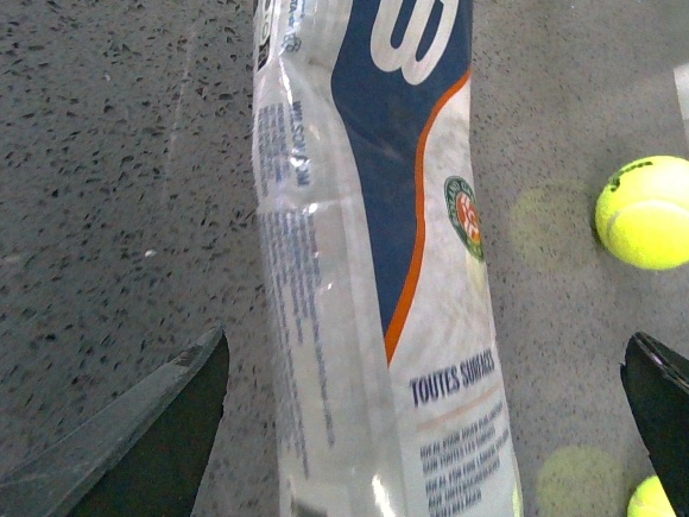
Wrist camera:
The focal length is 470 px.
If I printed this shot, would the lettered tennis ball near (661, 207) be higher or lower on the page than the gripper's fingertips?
higher
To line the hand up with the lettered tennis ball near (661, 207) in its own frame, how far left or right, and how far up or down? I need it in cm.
right: 14.5 cm, down: 4.4 cm
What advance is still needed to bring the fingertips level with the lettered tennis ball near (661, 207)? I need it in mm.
155 mm
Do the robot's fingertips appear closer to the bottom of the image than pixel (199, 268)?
yes
